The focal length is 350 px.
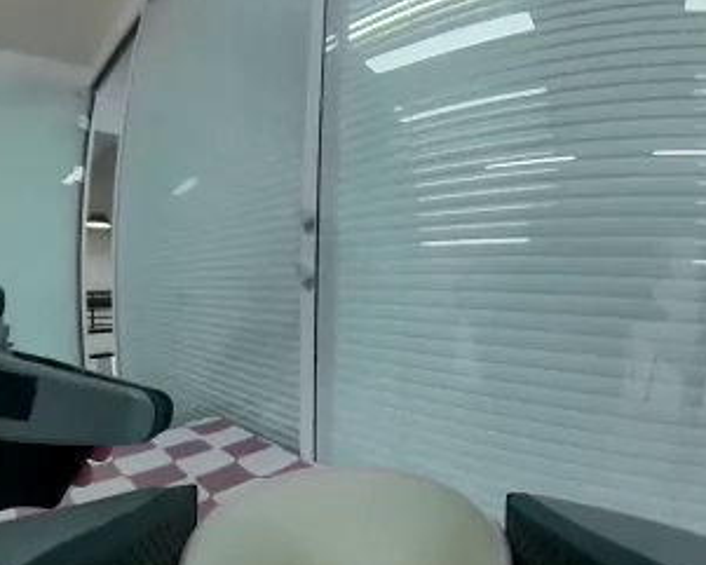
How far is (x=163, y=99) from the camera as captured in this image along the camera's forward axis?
42.30 inches

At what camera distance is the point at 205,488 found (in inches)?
18.53

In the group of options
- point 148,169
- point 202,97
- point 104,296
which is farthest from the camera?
point 104,296

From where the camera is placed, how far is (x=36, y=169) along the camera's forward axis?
1.737 meters

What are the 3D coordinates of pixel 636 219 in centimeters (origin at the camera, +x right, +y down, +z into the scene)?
(31.4, -7.9, 33.6)

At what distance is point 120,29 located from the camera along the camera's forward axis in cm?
157.6

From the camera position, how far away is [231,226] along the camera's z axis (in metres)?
0.775

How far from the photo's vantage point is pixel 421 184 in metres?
0.506

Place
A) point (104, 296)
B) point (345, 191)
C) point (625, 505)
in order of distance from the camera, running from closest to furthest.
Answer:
point (625, 505), point (345, 191), point (104, 296)

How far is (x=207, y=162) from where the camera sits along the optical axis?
0.853 metres

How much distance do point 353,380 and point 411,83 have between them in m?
0.480

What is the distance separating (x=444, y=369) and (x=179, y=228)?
819mm

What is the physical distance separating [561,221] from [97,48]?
9.630ft

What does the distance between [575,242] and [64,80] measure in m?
2.851

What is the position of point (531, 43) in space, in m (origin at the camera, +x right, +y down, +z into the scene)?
(0.234, -0.326, 0.410)

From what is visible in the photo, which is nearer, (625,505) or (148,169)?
(625,505)

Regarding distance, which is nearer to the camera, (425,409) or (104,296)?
(425,409)

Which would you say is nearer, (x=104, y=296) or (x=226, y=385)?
(x=226, y=385)

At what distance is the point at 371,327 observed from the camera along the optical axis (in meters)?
0.546

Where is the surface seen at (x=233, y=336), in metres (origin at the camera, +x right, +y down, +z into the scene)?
(-0.267, 0.117, 0.763)

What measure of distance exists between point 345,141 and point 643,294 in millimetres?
488

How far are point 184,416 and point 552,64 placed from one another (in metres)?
1.118

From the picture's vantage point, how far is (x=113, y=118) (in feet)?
6.736
